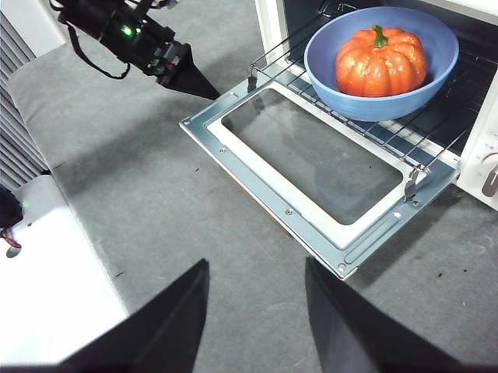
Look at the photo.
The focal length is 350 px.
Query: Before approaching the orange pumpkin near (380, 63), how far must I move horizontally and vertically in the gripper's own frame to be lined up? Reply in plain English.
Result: The sideways and vertical offset from the gripper's axis to the orange pumpkin near (380, 63) is 110 millimeters to the right and 60 millimeters up.
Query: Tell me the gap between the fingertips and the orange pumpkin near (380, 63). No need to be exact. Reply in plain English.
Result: Distance from the fingertips to the orange pumpkin near (380, 63): 256 millimeters.
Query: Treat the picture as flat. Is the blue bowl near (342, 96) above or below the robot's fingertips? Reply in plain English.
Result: The blue bowl near (342, 96) appears above the robot's fingertips in the picture.
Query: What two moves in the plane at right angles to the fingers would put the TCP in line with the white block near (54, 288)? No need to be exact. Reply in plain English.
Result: The planar move that aligns the end effector with the white block near (54, 288) is 225 millimeters to the left and 179 millimeters down.
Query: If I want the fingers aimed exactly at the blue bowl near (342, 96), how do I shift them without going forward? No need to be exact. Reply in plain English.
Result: The end effector points straight at the blue bowl near (342, 96) after shifting 76 millimeters to the right and 33 millimeters up.
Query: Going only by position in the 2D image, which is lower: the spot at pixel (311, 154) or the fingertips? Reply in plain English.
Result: In the 2D image, the fingertips appear lower than the spot at pixel (311, 154).
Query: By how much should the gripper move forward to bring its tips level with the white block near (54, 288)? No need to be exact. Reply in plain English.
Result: Depth-wise, along the approach, the white block near (54, 288) lies in front of the fingers by 223 millimeters.
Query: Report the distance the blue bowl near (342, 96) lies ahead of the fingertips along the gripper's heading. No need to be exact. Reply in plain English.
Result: The blue bowl near (342, 96) lies ahead of the gripper tips, along the gripper axis, by 211 millimeters.
